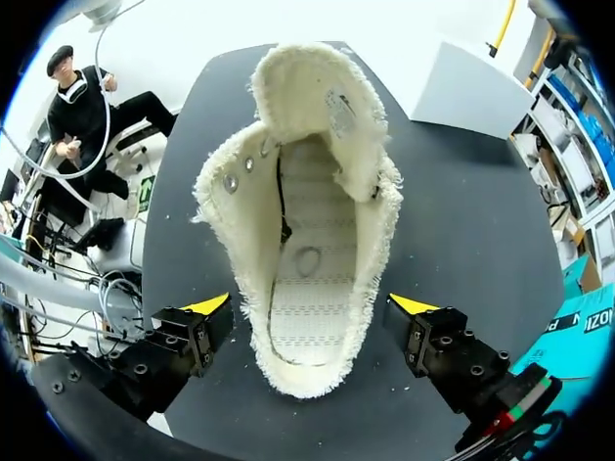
farther of point column 296, row 135 and point column 457, row 303	Point column 457, row 303.
less depth (point column 277, row 289 vs point column 255, row 190)	Point column 255, row 190.
Euclidean point column 259, row 245–point column 255, row 190	3.3 cm.
